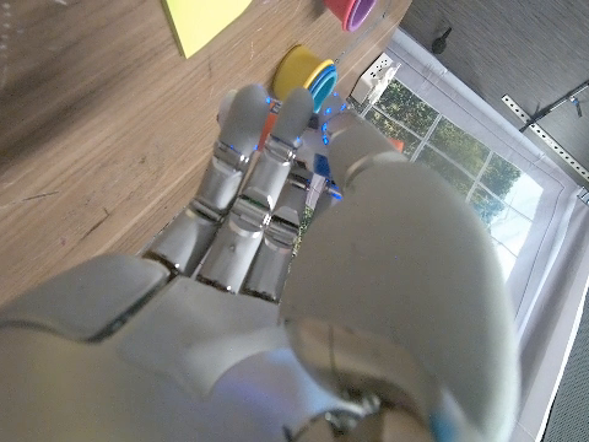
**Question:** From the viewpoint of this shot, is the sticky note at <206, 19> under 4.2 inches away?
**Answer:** no

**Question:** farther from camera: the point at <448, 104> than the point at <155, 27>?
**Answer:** yes

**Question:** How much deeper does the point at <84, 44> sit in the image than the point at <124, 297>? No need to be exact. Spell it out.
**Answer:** four inches

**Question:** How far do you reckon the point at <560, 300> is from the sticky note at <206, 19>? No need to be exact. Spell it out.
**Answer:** forty-two inches

